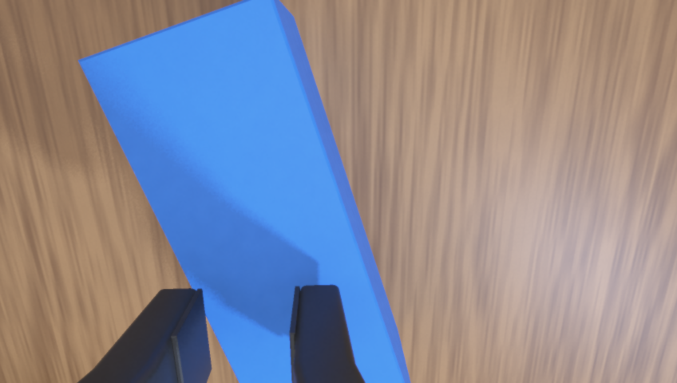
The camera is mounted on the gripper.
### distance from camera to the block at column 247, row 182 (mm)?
96 mm.

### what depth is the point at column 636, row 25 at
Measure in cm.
13.8 cm.

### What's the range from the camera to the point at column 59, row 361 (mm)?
176 mm.

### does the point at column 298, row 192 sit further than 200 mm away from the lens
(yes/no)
No.

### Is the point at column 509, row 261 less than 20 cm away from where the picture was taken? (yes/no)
Yes.

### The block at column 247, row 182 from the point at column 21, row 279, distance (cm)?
13.1 cm.

